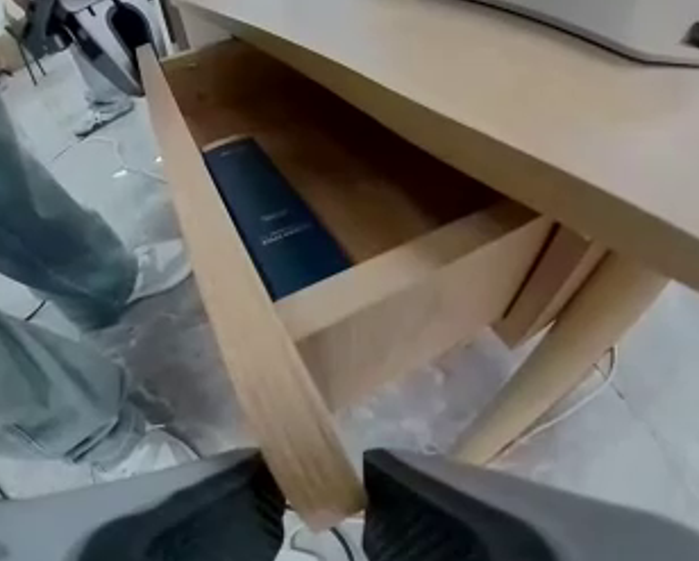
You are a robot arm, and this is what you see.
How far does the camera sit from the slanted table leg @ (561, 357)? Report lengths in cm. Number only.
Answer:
19.0
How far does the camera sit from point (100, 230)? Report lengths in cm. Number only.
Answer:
49.3
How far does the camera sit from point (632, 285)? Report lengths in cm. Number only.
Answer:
14.4
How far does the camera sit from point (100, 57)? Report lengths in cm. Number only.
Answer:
24.1
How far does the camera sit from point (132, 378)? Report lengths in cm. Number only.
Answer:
50.9
